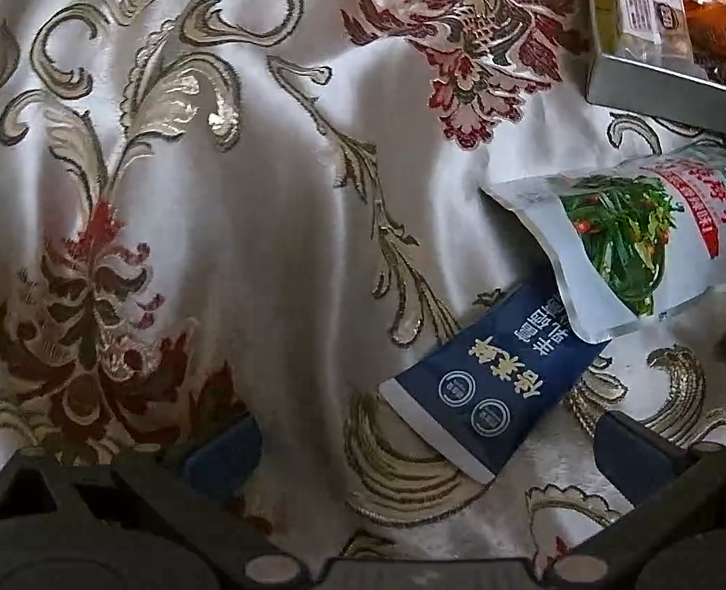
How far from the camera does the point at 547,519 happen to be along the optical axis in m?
0.154

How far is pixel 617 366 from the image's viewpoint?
0.559ft

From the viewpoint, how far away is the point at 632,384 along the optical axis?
168mm

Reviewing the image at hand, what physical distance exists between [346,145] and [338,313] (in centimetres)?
5.3

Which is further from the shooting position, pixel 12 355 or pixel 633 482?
pixel 12 355

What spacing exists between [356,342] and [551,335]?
0.209 feet

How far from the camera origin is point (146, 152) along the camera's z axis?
0.584ft

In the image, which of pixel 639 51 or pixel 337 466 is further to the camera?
pixel 639 51

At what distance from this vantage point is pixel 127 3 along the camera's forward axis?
0.809 ft

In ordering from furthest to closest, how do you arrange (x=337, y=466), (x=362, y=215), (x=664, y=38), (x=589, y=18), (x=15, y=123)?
(x=589, y=18) → (x=664, y=38) → (x=15, y=123) → (x=362, y=215) → (x=337, y=466)

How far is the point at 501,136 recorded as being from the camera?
226 millimetres

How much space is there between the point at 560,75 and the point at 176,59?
184 mm

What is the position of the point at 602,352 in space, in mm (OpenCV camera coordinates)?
(84, 21, 172)

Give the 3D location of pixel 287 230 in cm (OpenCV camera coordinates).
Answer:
(-2.3, -1.9, 15.7)

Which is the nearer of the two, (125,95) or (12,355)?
(12,355)

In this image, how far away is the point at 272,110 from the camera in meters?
0.159

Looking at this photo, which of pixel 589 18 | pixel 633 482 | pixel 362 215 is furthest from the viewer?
pixel 589 18

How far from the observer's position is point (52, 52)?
0.208 metres

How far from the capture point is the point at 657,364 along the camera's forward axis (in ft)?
0.554

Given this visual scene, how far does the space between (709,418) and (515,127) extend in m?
0.153

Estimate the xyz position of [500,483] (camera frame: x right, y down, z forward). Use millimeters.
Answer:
(40, 57, 148)

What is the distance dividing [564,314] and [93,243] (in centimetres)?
17.6

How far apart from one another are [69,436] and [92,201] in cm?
9.8
